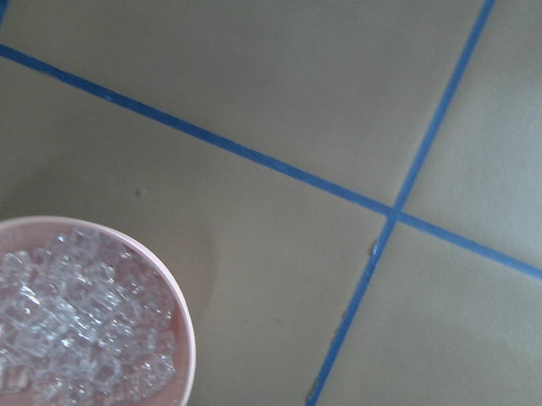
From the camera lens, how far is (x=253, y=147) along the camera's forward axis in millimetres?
369

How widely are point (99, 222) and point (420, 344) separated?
0.338 metres

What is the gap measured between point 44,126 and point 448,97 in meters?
0.379

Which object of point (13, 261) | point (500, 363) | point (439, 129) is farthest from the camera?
point (500, 363)

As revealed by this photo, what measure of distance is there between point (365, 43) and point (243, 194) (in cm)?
18.4

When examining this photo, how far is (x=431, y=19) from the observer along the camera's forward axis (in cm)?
37.6

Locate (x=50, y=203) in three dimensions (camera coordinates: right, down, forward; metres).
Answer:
(-0.201, 0.002, 0.355)

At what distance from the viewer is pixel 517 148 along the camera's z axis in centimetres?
39.4

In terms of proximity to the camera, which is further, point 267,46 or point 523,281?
point 523,281

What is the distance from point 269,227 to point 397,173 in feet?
0.447

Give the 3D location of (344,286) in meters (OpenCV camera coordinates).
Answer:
(0.072, 0.084, 0.388)

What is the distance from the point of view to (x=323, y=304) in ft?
1.272

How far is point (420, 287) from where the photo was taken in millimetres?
396

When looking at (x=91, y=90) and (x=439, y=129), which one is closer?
(x=91, y=90)

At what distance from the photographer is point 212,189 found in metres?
0.368

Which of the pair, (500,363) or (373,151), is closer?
(373,151)

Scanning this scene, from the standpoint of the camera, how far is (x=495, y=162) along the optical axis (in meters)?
0.393

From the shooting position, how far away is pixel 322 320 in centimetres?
38.9

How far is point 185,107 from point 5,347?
0.819 ft

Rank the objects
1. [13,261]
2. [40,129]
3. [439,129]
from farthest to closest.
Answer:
[439,129], [40,129], [13,261]

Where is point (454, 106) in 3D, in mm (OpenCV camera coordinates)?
(179, -93, 384)

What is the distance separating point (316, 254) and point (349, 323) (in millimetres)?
79

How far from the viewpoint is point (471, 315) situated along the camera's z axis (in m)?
0.404
